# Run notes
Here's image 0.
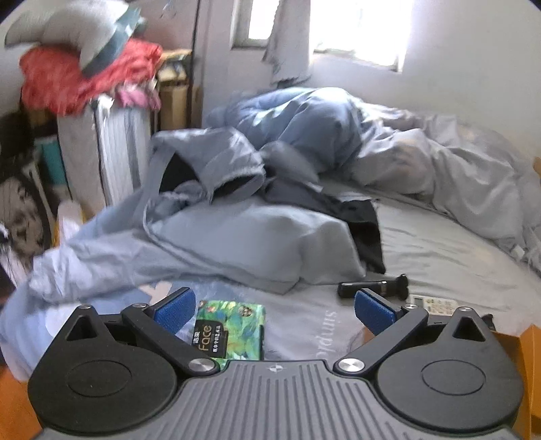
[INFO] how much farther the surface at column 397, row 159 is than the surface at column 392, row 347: 717 millimeters
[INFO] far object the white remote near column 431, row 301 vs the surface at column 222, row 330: the white remote near column 431, row 301
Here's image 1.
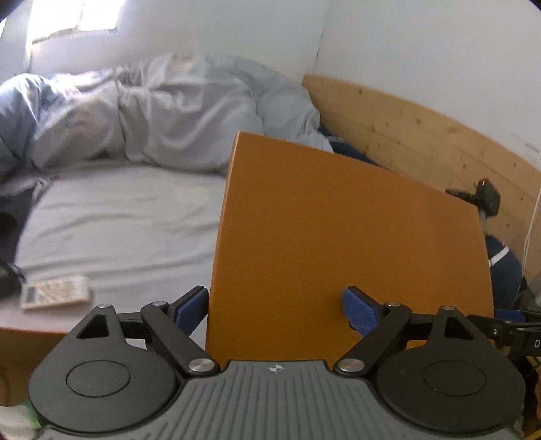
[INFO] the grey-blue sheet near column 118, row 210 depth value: 471 millimeters
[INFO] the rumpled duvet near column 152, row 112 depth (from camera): 652 millimeters
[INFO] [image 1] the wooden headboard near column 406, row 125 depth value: 833 millimeters
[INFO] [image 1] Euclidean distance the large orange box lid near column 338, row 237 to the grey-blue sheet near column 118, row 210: 498 millimeters
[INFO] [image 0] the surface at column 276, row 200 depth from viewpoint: 493 millimeters
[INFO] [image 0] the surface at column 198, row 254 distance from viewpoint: 457 millimeters
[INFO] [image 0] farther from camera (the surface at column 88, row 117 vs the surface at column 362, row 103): the surface at column 362, row 103
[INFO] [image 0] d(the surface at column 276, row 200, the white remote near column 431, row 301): 387 millimeters
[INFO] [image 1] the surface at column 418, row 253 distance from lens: 181 millimeters
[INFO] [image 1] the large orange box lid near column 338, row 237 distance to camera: 159 millimeters
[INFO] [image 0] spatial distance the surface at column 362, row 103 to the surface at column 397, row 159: 452 millimeters
